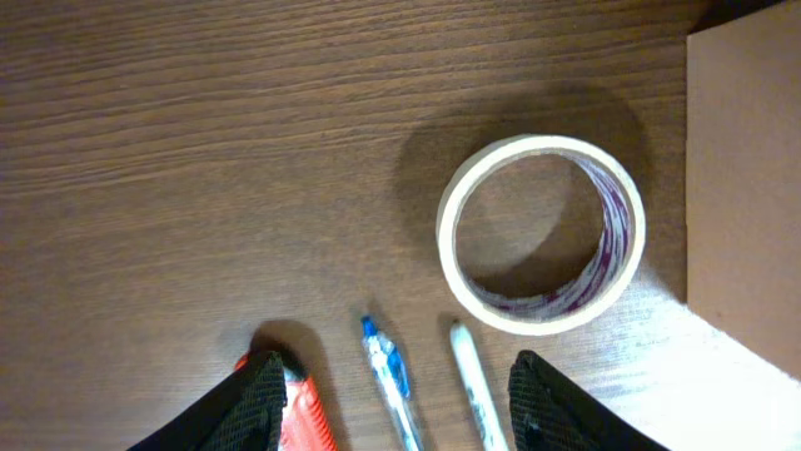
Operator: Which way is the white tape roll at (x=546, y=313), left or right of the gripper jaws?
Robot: right
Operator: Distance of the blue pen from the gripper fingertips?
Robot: roughly 0.126 m
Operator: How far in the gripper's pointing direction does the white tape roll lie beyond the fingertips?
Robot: roughly 0.085 m
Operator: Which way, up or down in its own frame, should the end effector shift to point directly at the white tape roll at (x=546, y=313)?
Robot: down
